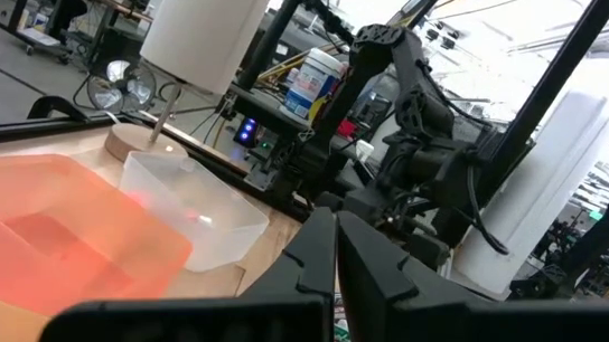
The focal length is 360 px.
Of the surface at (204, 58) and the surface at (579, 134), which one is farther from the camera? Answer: surface at (579, 134)
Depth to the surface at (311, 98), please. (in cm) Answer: 102
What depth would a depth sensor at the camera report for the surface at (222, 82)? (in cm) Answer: 60
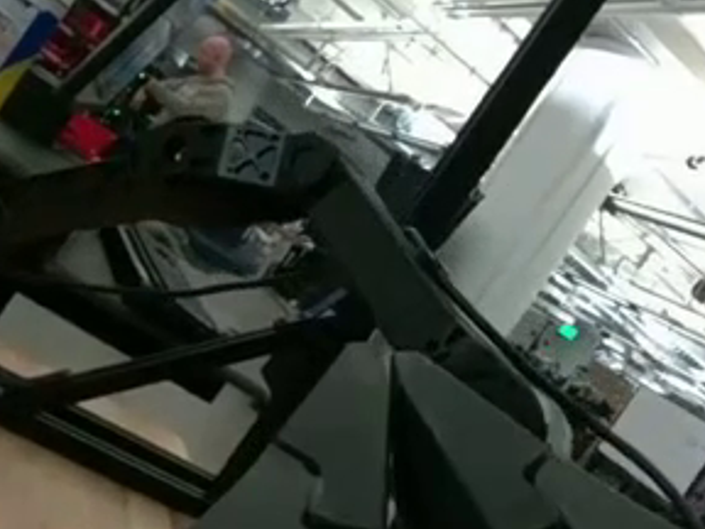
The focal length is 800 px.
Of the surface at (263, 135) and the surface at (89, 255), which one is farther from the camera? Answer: surface at (89, 255)
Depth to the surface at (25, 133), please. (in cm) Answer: 101
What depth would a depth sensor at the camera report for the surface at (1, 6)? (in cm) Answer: 87
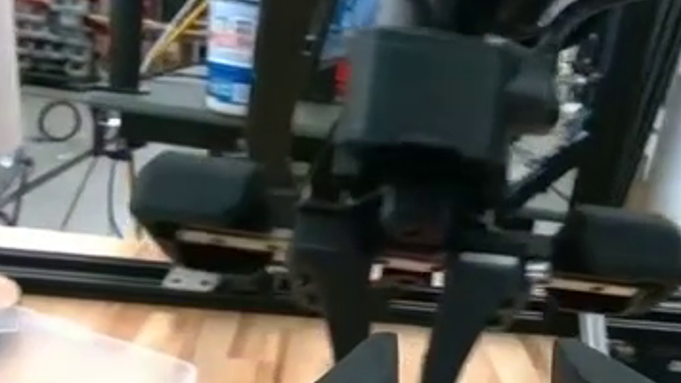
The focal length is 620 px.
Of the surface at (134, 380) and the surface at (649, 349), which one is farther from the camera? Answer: surface at (649, 349)
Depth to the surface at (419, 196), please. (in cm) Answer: 21
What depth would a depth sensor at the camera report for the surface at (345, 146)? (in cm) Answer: 20
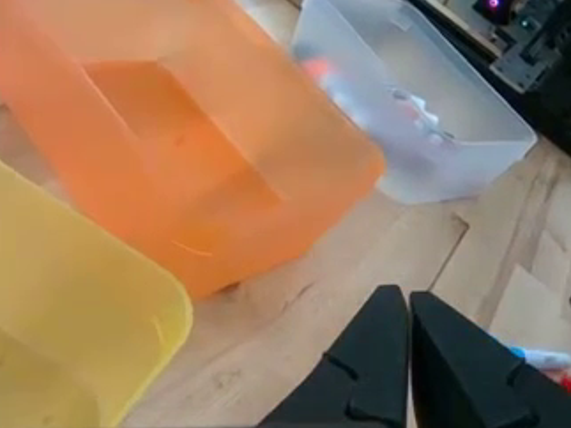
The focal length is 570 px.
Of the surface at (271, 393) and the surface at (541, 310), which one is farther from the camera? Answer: surface at (541, 310)
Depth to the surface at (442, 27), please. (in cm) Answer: 68
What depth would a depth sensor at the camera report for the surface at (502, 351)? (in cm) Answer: 8
